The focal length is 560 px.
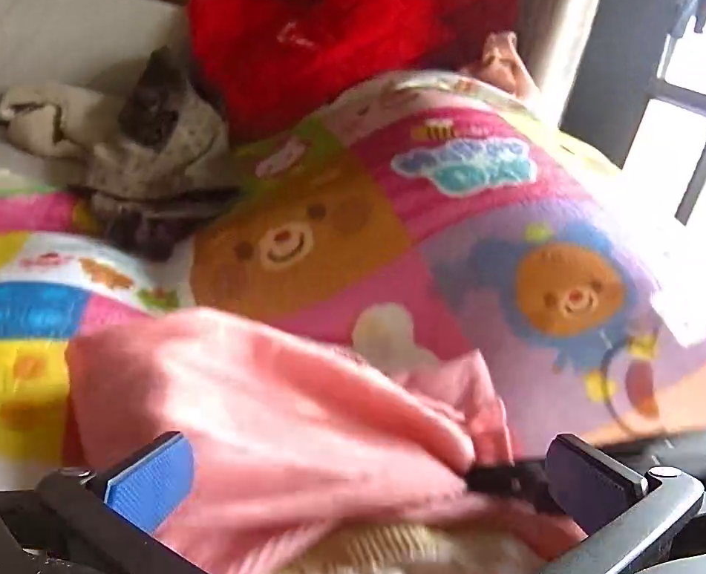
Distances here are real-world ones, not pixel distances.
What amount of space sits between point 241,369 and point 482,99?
1.782 feet

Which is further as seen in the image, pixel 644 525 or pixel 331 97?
pixel 331 97

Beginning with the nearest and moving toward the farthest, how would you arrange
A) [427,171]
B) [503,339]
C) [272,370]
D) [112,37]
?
[272,370]
[503,339]
[427,171]
[112,37]

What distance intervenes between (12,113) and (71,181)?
0.25 meters

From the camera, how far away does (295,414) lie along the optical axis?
0.25m

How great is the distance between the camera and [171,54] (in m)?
0.83

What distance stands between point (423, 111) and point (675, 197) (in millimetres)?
2705

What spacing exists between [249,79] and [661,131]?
286.6 centimetres

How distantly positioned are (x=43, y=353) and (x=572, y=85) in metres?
0.95

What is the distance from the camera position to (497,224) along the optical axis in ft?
1.46

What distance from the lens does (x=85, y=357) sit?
23.4 centimetres

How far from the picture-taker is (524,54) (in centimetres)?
85.4

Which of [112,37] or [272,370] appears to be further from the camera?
[112,37]

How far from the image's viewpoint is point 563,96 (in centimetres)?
85.2

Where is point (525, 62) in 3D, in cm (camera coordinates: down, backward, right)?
(-38.2, -85.3, 28.9)

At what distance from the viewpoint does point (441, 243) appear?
45.1 centimetres

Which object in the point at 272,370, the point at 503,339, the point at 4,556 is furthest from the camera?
the point at 503,339

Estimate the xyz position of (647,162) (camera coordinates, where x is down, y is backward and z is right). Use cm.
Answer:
(-76.0, -293.7, 175.5)

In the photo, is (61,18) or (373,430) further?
(61,18)

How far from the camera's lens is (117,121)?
77.7cm

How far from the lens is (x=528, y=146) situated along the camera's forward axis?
548 millimetres

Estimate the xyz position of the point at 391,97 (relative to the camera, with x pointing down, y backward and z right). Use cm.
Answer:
(-23.7, -66.8, 4.7)

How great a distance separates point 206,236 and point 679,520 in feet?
1.76
